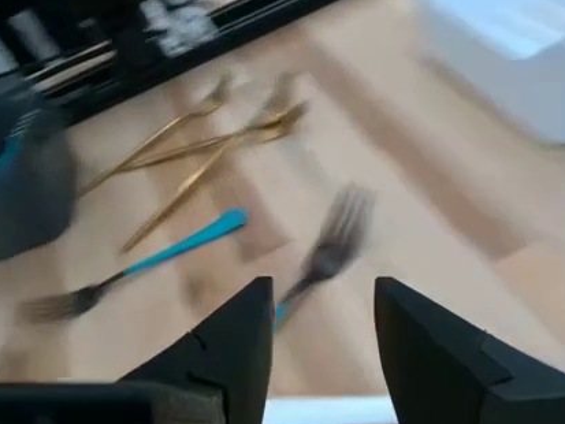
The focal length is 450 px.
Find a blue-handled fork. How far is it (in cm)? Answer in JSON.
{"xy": [64, 307], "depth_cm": 32.4}
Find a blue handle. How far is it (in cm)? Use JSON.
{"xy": [231, 220], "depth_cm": 33.4}
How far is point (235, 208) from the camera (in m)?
0.34
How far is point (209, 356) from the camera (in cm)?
6.7
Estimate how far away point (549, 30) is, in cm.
37.1
